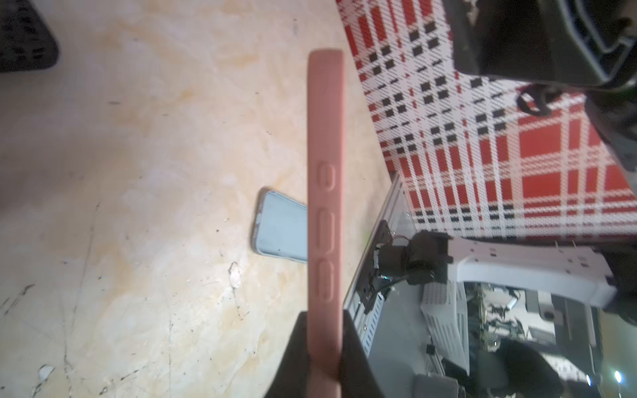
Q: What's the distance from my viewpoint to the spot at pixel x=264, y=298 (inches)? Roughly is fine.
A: 10in.
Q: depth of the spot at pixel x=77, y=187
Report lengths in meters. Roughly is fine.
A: 0.15m.
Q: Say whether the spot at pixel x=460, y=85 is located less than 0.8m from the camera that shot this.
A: Yes.
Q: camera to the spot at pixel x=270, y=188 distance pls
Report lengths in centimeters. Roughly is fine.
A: 29cm.
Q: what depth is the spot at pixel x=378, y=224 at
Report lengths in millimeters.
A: 544mm.
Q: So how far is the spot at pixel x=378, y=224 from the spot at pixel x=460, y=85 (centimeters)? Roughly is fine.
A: 36cm.
